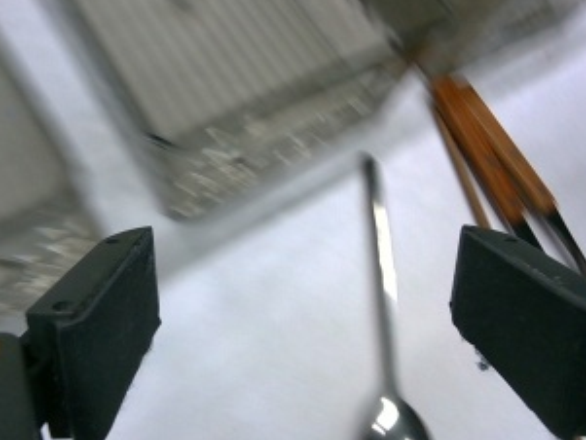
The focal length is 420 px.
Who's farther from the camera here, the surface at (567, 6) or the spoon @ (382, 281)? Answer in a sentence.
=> The surface at (567, 6), it's more distant.
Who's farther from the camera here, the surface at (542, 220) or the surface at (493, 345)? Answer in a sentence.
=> The surface at (542, 220), it's more distant.
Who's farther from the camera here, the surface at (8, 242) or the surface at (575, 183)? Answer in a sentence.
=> The surface at (575, 183), it's more distant.
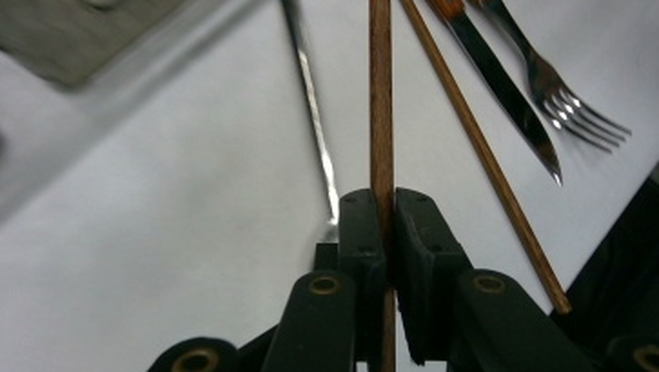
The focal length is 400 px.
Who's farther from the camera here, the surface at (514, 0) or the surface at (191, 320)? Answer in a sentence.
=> The surface at (514, 0), it's more distant.
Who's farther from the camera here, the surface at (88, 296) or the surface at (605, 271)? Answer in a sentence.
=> The surface at (605, 271), it's more distant.
